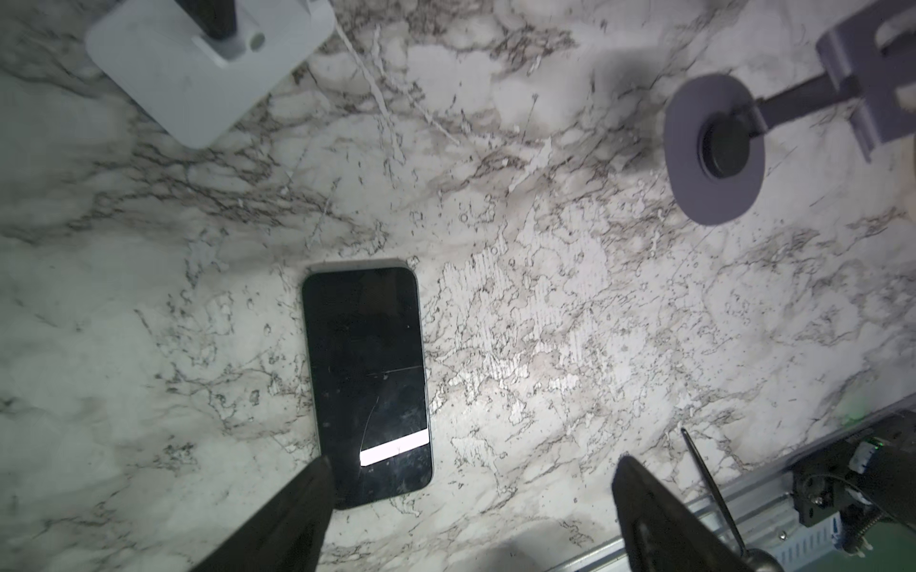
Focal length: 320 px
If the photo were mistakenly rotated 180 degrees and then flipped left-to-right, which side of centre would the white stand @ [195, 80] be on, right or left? Left
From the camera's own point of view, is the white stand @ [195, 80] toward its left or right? Left
